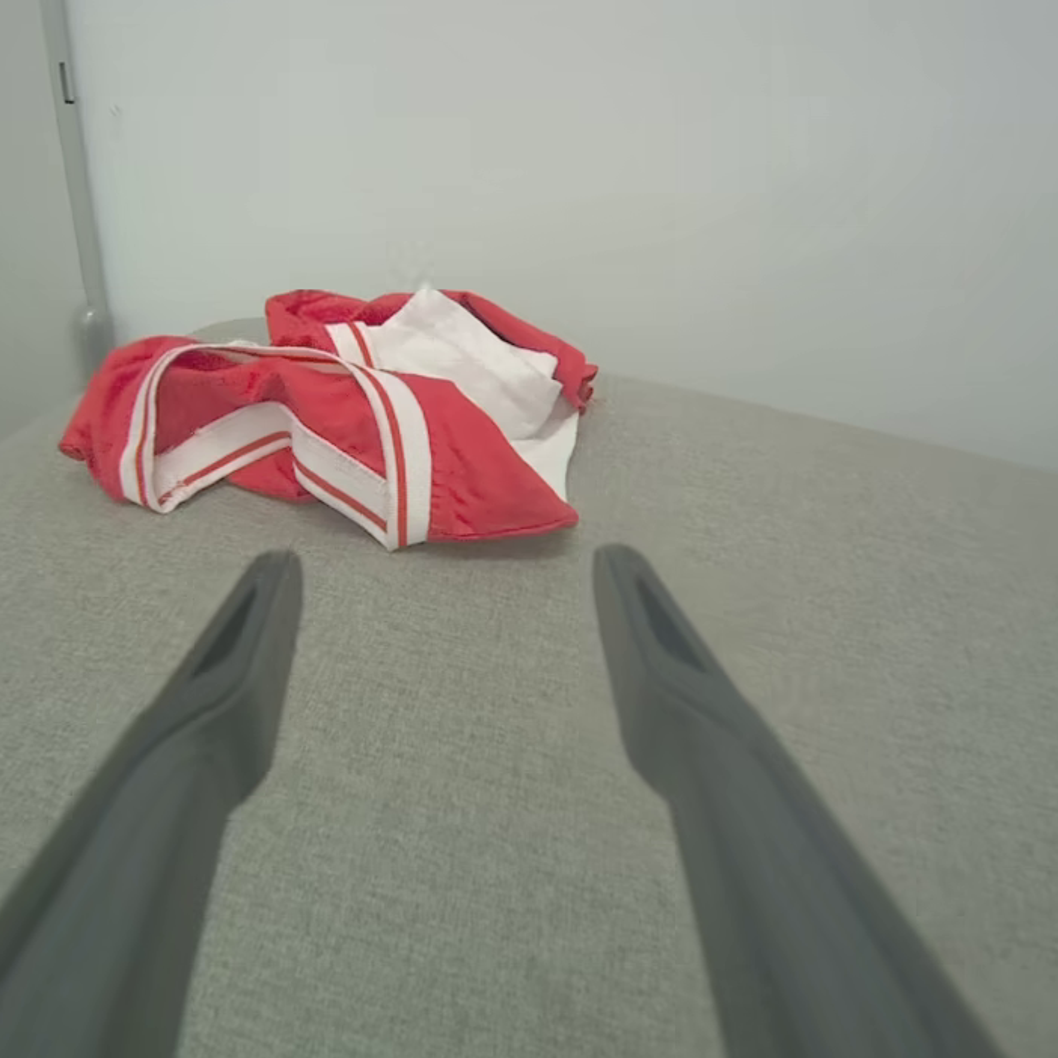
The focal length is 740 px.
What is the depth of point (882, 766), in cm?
23.8
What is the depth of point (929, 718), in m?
0.257
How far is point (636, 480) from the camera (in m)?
0.365
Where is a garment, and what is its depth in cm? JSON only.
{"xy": [338, 415], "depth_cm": 28.8}
